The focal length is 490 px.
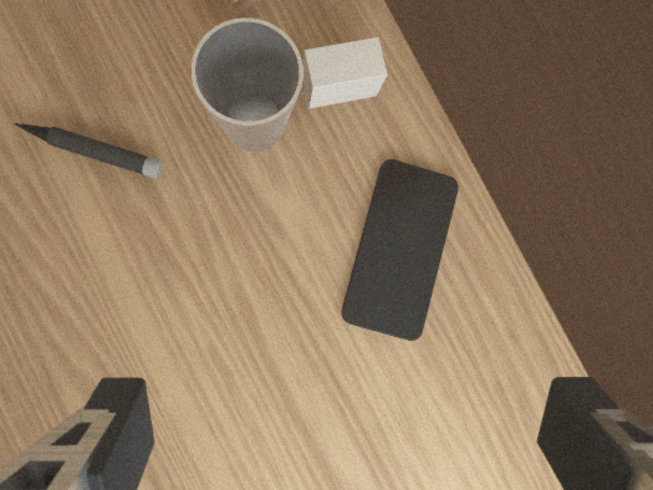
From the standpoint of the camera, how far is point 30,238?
428mm

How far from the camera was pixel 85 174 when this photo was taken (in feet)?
1.438

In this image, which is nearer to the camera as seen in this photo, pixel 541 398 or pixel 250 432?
pixel 250 432

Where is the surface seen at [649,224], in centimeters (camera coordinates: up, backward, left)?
(5.9, -142.7, -92.9)

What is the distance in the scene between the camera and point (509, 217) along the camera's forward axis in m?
1.386

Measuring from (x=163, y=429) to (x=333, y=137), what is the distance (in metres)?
0.307

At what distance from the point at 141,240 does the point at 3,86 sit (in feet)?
0.619

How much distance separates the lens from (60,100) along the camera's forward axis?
1.450 feet

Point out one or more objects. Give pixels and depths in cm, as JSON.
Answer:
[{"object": "block", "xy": [343, 72], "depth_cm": 42.1}, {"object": "marker", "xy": [96, 149], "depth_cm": 42.5}, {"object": "phone", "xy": [399, 250], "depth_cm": 45.4}, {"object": "cup", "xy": [248, 80], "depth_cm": 43.1}]

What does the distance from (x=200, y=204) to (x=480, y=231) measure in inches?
10.46

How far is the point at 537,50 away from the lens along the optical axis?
144.1 cm

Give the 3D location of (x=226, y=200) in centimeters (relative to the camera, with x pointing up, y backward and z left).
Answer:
(4.1, -44.9, 9.2)

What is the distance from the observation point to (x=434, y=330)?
1.505 ft

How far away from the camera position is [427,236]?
1.501ft

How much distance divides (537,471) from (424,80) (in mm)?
385

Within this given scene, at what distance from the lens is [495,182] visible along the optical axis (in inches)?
54.76
